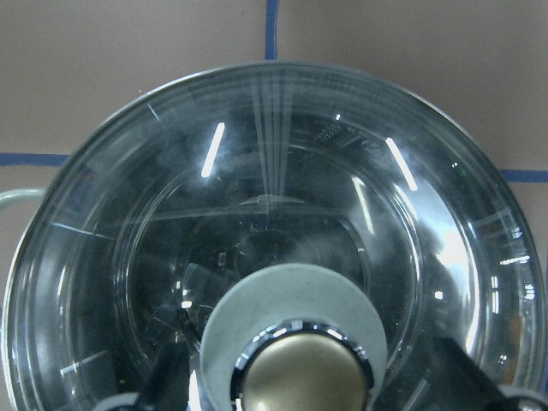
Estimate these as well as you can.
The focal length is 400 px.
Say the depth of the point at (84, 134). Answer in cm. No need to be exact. I'd estimate 31 centimetres.
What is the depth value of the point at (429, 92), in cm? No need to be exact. Roughly 32 centimetres from the viewpoint.
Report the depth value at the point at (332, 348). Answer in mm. Somewhere near 141 millimetres.
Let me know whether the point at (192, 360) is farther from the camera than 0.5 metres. nope
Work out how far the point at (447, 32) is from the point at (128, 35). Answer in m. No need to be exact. Estimated: 0.25 metres.
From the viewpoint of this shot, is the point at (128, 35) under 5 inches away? nope
